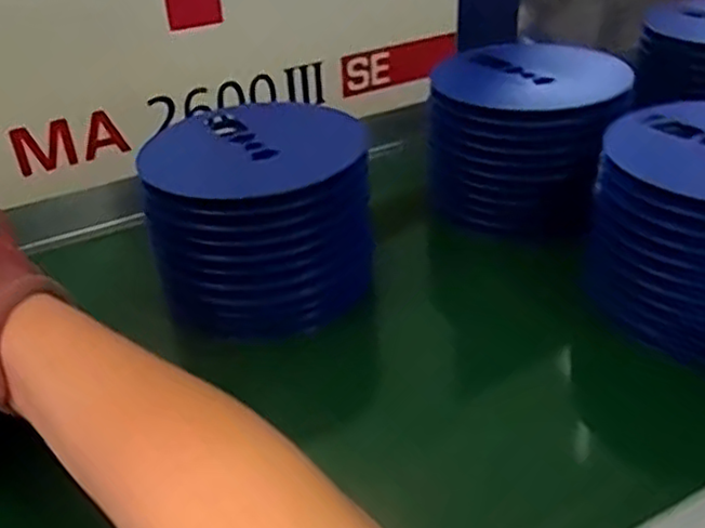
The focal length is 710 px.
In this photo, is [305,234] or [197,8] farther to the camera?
[197,8]

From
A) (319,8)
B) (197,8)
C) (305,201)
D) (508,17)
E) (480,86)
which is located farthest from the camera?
(508,17)

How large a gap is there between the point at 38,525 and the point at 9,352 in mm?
319

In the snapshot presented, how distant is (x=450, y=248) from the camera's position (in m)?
0.692

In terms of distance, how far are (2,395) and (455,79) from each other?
47.5cm

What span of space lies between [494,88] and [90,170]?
0.484 meters

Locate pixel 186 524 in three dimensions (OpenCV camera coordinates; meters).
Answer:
(-0.066, 0.104, 0.283)

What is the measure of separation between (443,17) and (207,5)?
1.172 ft

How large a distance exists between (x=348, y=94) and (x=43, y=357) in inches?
28.35

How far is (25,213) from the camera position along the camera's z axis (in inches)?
25.12

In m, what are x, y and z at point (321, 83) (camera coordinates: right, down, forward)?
(-0.041, -0.242, 0.952)

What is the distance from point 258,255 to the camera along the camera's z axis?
1.653 ft

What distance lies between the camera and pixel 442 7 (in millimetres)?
1003

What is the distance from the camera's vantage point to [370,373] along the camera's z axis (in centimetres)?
64.5

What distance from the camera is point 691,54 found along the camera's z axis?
2.354 feet

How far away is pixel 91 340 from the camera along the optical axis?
13.13 inches

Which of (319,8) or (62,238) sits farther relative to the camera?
(319,8)

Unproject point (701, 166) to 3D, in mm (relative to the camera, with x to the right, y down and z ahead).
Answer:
(234, -66, 476)

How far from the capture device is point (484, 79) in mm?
648

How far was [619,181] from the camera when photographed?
19.74 inches

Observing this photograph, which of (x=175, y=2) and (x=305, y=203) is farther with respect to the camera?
(x=175, y=2)

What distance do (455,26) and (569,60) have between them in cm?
41.1

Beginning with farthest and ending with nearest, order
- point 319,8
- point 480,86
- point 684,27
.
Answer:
point 319,8 → point 684,27 → point 480,86
